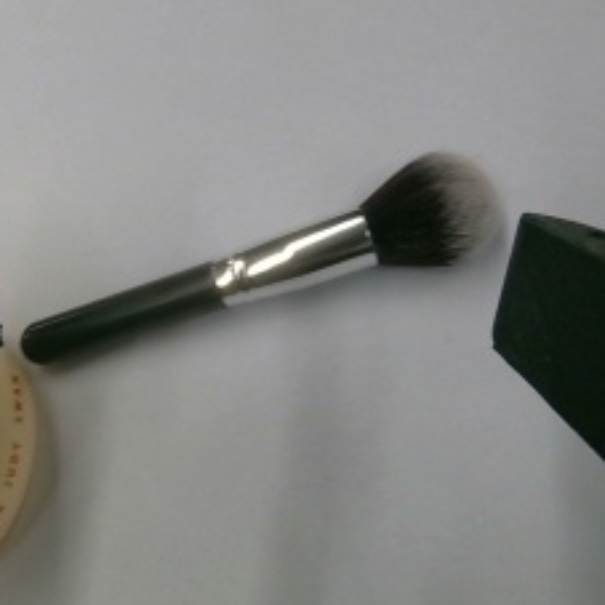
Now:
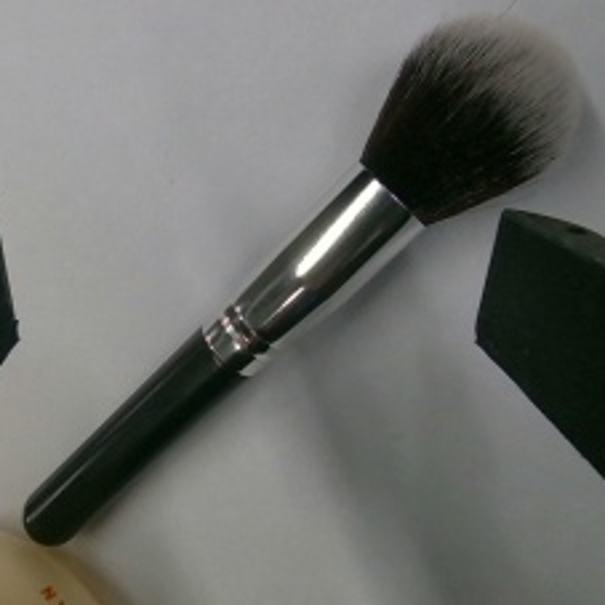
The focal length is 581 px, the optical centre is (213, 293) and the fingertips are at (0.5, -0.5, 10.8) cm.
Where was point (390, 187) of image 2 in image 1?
[369, 227]
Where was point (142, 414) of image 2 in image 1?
[145, 295]
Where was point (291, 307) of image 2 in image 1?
[273, 271]
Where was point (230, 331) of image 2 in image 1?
[230, 269]
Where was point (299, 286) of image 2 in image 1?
[285, 260]
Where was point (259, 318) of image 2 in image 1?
[251, 269]
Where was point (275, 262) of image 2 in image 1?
[277, 240]
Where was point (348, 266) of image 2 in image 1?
[319, 262]
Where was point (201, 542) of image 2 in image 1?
[129, 411]
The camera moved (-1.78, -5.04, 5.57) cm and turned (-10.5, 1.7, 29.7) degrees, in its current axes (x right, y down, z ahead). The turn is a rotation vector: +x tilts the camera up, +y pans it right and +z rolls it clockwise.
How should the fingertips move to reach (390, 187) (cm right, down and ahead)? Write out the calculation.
Match in image 1: (369, 227)
Lens distortion: small
With the camera's turn undone = (369, 227) rotated by (10.5, -1.7, -29.7) degrees = (276, 52)
Parallax in y = 52 − 187 = -135 px
Pixels from centre = 52 − 293 = -241 px
Depth = (focal length × move down − pixels from centre × move ahead) ÷ parallax = (581 × (-5.04) − (-241) × 5.57) ÷ (-135) = (-2928.24 − (-1342.37)) ÷ (-135) = -1585.87 ÷ (-135) = 11.7 cm
Right of the camera = (x − centre x) × depth ÷ focal length = (390 − 213) × 11.7 ÷ 581 = 3.6 cm
Down from the camera = (y − centre y) × depth ÷ focal length = (187 − 293) × 11.7 ÷ 581 = -2.1 cm
From the fingertips = (right, down, depth) − fingertips = (3.6, -2.1, 11.7) − (0.5, -0.5, 10.8) = (3.1, -1.6, 0.9) cm
Between the fingers? maybe
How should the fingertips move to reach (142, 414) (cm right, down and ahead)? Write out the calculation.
Match in image 1: (145, 295)
Lens distortion: small
With the camera's turn undone = (145, 295) rotated by (10.5, -1.7, -29.7) degrees = (110, 231)
Parallax in y = 231 − 414 = -183 px
Pixels from centre = 231 − 293 = -62 px
Depth = (focal length × move down − pixels from centre × move ahead) ÷ parallax = (581 × (-5.04) − (-62) × 5.57) ÷ (-183) = (-2928.24 − (-345.34)) ÷ (-183) = -2582.9 ÷ (-183) = 14.1 cm
Right of the camera = (x − centre x) × depth ÷ focal length = (142 − 213) × 14.1 ÷ 581 = -1.7 cm
Down from the camera = (y − centre y) × depth ÷ focal length = (414 − 293) × 14.1 ÷ 581 = 2.9 cm
From the fingertips = (right, down, depth) − fingertips = (-1.7, 2.9, 14.1) − (0.5, -0.5, 10.8) = (-2.2, 3.4, 3.3) cm
Between the fingers? no
